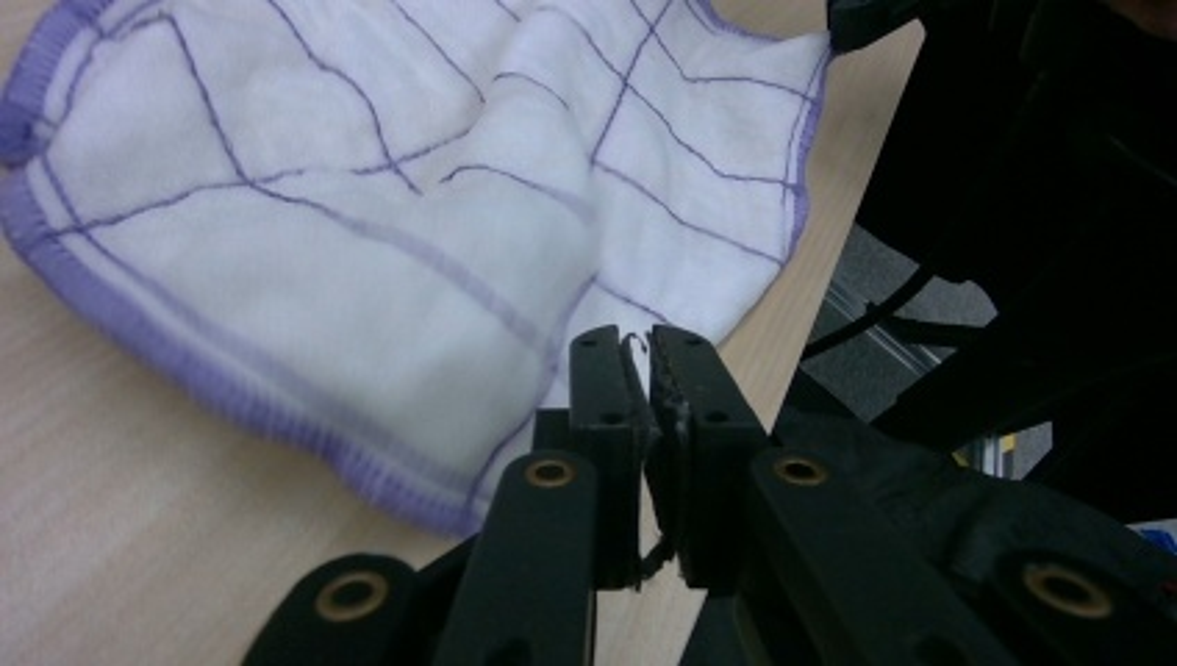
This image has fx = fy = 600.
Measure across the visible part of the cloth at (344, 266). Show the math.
Real size ≈ 20.6 cm
Endpoints: (31, 266), (784, 266)
Size in the image = 784 − 31 = 753 px
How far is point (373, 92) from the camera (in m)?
0.18
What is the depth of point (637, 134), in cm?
22.0
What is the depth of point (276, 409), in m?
0.12
